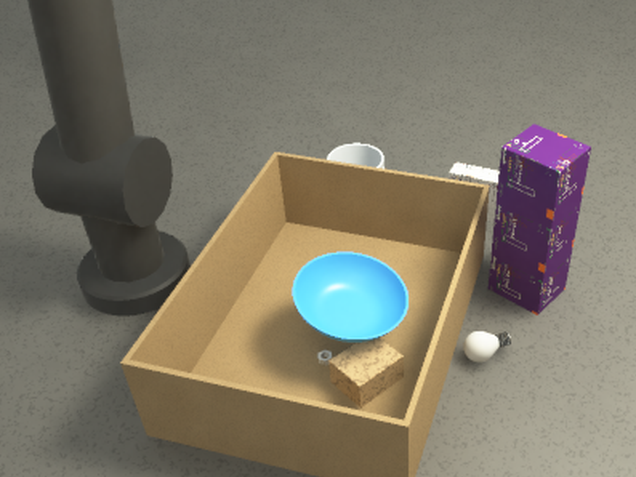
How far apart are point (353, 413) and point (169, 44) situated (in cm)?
112.5

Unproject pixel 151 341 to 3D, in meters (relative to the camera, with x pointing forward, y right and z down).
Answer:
(0.845, -0.174, 0.110)

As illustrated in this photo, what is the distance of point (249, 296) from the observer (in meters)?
1.040

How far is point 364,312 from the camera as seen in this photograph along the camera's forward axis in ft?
3.085

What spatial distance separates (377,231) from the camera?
1107 mm

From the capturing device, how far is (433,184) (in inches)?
40.22

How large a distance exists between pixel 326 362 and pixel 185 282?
18.9 centimetres

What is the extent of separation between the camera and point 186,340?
3.021 ft

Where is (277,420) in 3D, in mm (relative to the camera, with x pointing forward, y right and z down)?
(778, -39, 181)

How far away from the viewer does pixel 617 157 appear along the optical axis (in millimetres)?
1236

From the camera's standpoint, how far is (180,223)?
1.179 metres

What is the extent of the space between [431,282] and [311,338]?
7.22 inches

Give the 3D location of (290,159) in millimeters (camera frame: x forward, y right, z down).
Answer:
(1082, -35, -107)

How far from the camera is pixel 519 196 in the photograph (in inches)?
35.22

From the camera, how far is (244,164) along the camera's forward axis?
1291 millimetres

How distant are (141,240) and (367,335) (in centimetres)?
31.2

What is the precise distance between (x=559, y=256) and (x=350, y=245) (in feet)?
0.994
